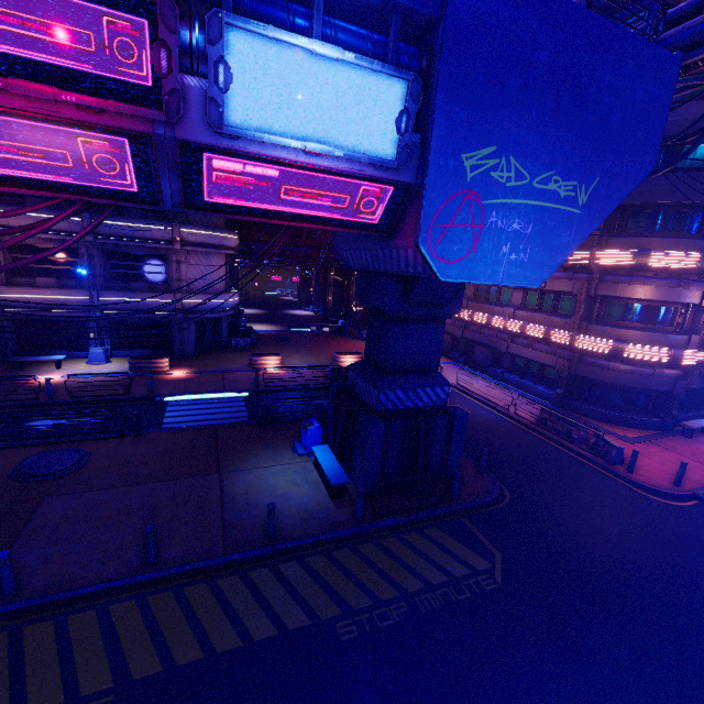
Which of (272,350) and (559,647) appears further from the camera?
(272,350)

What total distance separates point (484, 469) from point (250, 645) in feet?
33.7

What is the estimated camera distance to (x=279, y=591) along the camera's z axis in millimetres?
8484

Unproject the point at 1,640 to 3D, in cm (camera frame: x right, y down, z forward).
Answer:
(-694, 572, 697)

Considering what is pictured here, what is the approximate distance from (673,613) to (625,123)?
40.7ft

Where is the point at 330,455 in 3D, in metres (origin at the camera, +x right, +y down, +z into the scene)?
(-0.78, 3.80, 12.86)

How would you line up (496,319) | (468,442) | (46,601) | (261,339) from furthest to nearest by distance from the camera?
(261,339)
(496,319)
(468,442)
(46,601)

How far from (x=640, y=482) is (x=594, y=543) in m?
5.34

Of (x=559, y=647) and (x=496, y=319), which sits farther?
(x=496, y=319)

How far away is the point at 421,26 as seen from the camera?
7199mm

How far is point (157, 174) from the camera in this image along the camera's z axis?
6.38 meters

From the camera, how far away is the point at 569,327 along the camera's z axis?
21094 millimetres

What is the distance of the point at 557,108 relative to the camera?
8.16 metres

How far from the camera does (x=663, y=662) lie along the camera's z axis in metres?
7.57

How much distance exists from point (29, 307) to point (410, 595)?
2641cm

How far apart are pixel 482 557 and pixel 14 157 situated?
44.5ft

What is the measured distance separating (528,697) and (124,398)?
19407 millimetres

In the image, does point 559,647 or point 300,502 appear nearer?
point 559,647

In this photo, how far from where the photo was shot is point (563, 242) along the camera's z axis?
30.5 ft

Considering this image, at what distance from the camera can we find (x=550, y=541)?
1081cm

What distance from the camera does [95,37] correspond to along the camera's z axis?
4.96 m

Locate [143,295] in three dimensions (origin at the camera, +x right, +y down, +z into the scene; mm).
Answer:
(-13870, -3769, 23422)

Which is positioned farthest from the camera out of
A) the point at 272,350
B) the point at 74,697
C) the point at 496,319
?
the point at 272,350
